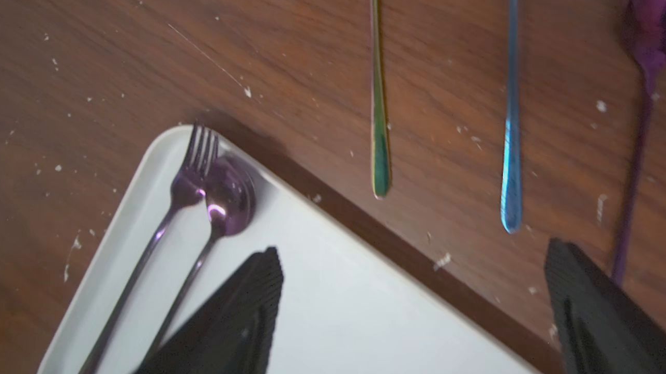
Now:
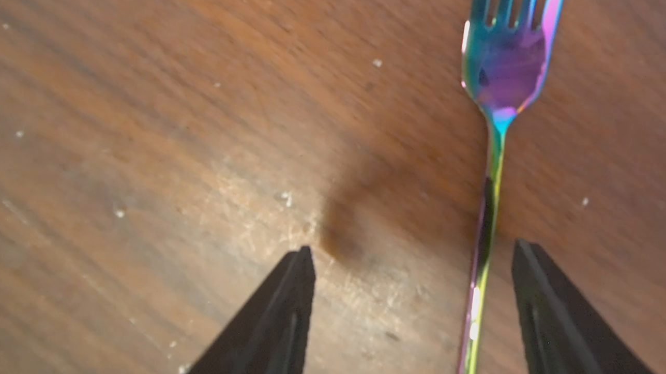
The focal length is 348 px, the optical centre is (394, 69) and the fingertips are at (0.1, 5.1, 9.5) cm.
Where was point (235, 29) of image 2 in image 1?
out of view
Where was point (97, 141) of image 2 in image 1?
out of view
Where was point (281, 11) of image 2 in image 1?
out of view
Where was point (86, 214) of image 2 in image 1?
[203, 21]
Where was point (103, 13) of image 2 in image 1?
out of view
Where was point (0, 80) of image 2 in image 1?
out of view
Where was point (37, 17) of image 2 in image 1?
out of view
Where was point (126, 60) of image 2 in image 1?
out of view
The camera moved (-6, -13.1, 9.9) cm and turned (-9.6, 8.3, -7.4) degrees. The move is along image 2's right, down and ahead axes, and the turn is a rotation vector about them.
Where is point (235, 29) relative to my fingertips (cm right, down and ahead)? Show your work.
Same point in image 1: out of view, so can't triangulate
Estimated depth ≈ 10.3 cm
Right of the camera = (x - centre x) * depth / focal length = (235 - 394) * 10.3 / 348 = -4.7 cm
Down from the camera = (y - centre y) * depth / focal length = (29 - 69) * 10.3 / 348 = -1.2 cm
From the fingertips = (right, down, depth) - fingertips = (-4.7, -1.2, 10.3) - (0.1, 5.1, 9.5) = (-4.8, -6.3, 0.8) cm
Is that point where the fingertips would close? no
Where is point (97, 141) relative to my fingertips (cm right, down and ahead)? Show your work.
Same point in image 1: out of view, so can't triangulate
Estimated depth ≈ 10.9 cm
Right of the camera ≈ -9.3 cm
Down from the camera ≈ 2.1 cm
From the fingertips = (right, down, depth) - fingertips = (-9.3, 2.1, 10.9) - (0.1, 5.1, 9.5) = (-9.4, -3.0, 1.4) cm
Is that point where the fingertips would close? no
